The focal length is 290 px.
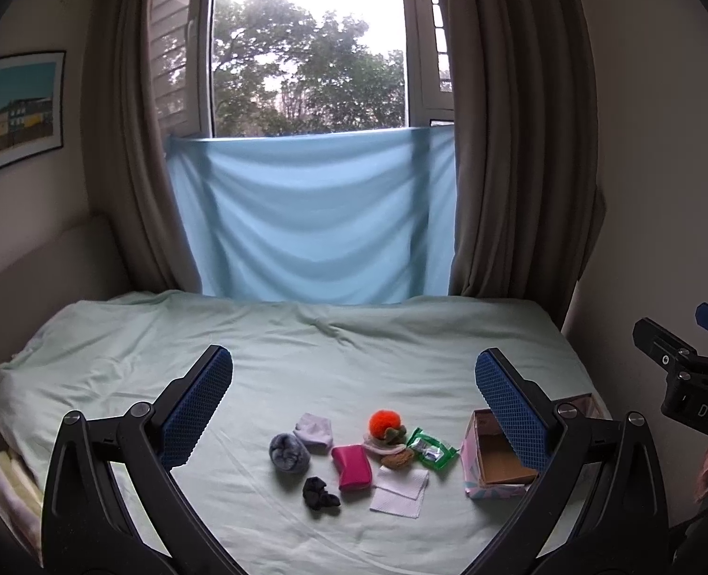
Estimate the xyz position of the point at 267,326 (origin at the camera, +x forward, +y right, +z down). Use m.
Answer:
(0.956, -0.295, 0.136)

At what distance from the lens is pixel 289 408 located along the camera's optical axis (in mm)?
666

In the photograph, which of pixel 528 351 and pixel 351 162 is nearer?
pixel 528 351

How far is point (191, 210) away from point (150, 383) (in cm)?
81.3

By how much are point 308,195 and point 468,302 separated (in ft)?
2.362

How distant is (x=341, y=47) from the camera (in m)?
0.831

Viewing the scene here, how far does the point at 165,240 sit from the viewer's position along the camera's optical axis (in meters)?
1.050

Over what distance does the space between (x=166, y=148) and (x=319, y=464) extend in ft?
4.469

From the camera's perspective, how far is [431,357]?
793 mm

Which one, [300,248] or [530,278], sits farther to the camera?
[300,248]

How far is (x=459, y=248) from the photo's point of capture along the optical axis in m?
0.942

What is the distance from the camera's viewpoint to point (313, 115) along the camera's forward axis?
97.8 cm

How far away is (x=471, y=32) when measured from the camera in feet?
1.816

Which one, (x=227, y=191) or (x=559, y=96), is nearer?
(x=559, y=96)

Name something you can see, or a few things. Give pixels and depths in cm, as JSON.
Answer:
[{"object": "black scrunchie", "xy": [319, 493], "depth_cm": 45.5}, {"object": "green packet", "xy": [431, 449], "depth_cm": 52.7}, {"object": "grey sock ball", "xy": [288, 452], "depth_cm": 49.6}, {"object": "lilac sock", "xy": [314, 430], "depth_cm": 60.4}, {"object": "blue cloth", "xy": [313, 218], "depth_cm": 113.8}, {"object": "pale green bed", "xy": [307, 355], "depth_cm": 83.7}]

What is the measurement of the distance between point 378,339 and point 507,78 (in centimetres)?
91.5

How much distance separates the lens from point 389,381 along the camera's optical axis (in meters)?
0.735

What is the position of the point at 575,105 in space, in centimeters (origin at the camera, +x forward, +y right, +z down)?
(62.2, 76.9, -61.0)
